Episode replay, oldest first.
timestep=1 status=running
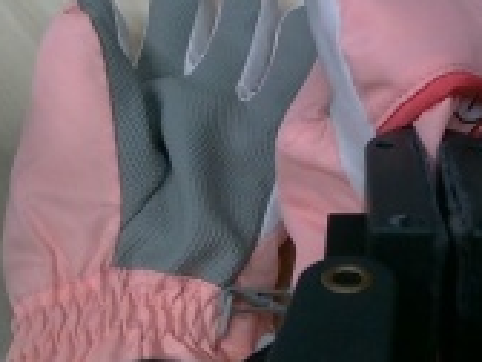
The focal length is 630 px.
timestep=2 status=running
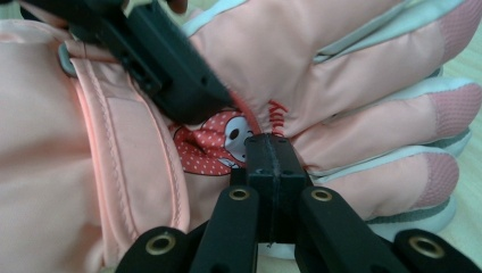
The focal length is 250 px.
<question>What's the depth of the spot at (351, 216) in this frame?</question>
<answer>2.4 inches</answer>
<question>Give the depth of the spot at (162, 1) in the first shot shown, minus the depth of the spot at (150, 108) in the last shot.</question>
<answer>6.3 inches</answer>
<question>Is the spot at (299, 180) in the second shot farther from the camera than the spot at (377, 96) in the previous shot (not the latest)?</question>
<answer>no</answer>
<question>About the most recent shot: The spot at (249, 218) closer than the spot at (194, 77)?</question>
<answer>yes</answer>
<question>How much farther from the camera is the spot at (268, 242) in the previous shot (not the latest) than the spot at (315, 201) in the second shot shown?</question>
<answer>5.6 inches</answer>
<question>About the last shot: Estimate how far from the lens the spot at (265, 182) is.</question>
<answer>3.0 inches</answer>
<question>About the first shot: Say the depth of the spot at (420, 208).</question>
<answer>3.1 inches</answer>
